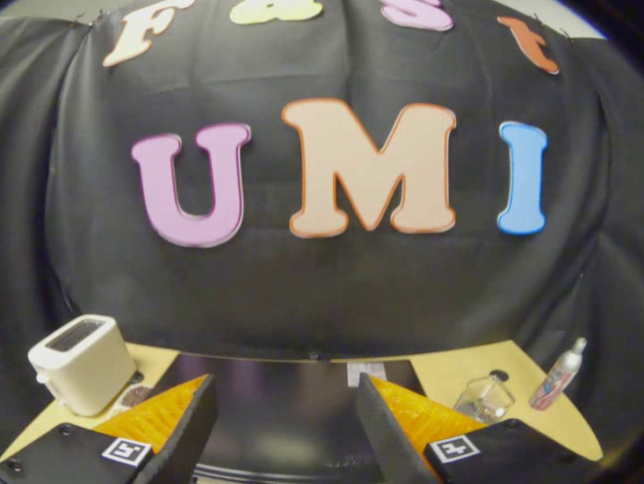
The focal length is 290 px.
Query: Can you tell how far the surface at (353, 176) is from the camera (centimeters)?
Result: 57
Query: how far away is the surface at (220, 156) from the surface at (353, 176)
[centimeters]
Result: 28
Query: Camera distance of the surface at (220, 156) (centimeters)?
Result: 56
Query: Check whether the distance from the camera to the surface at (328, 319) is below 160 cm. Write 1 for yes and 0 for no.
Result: 1
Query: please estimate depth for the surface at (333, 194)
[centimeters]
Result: 58
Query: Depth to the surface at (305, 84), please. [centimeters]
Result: 52
